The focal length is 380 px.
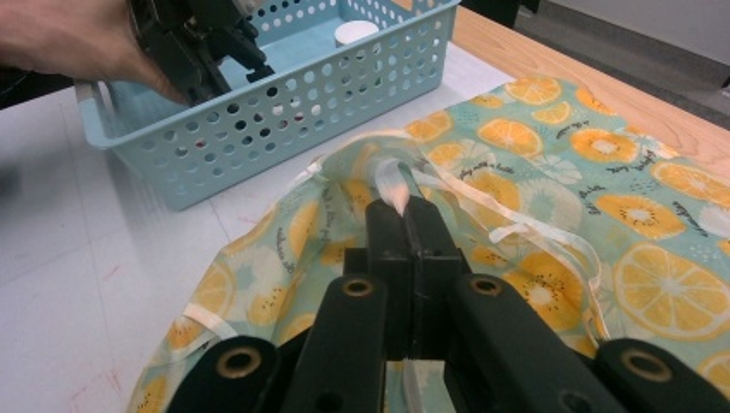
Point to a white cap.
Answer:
(357, 31)

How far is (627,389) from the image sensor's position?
0.05m

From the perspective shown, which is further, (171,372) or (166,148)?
(166,148)

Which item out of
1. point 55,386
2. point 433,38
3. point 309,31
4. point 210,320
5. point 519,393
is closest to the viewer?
point 519,393

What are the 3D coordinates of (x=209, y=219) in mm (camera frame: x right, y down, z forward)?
(-121, 11, 291)

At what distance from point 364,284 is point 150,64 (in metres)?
0.28

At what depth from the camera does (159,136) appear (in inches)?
9.45

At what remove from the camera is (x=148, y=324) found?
0.793 feet

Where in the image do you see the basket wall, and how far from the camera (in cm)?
(284, 112), 28.4 cm

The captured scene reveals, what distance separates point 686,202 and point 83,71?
1.366 feet

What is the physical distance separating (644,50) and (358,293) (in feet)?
5.78

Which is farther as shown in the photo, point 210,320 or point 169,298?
point 169,298

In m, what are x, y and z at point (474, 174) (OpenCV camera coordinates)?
(0.080, -0.023, 0.272)

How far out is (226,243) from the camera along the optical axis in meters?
0.28

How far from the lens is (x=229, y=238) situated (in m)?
0.28

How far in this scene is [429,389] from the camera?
0.19 metres

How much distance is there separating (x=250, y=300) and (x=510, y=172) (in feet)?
0.62

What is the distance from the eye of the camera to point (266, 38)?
436 millimetres

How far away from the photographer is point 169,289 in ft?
0.84
